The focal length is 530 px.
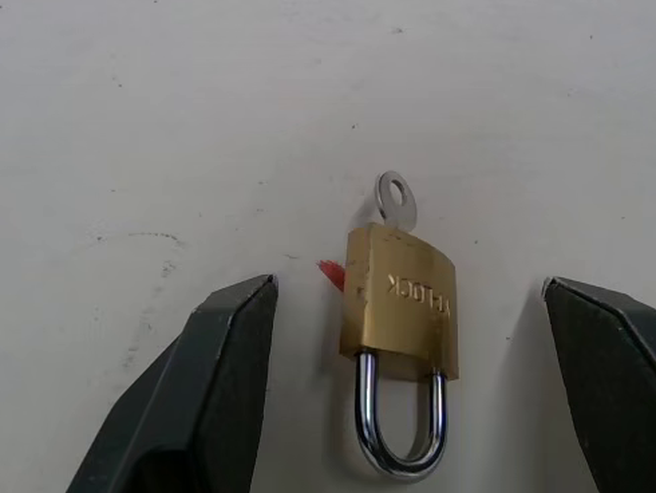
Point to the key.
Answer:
(396,197)

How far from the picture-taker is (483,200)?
0.11m

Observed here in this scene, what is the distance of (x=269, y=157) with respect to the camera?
11.6 cm

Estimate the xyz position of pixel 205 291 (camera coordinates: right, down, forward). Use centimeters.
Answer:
(-2.3, 0.8, 10.0)

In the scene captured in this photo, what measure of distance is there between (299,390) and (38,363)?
4.5cm

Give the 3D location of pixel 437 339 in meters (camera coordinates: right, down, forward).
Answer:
(0.020, 0.017, 0.095)

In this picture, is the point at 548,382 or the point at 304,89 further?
the point at 304,89

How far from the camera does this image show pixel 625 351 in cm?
7.2

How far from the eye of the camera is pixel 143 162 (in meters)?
0.11

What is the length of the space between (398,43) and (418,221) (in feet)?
0.17

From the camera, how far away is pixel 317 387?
9.2cm

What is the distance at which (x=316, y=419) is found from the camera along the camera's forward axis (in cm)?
8.9

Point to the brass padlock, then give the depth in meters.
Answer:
[399, 303], 0.094 meters

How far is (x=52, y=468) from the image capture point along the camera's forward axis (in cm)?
8.4

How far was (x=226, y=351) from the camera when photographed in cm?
7.4

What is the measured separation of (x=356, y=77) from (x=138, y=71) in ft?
0.17

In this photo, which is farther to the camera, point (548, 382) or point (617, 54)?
point (617, 54)

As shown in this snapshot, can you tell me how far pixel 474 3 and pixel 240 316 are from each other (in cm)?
11.2

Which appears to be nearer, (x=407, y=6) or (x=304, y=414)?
(x=304, y=414)
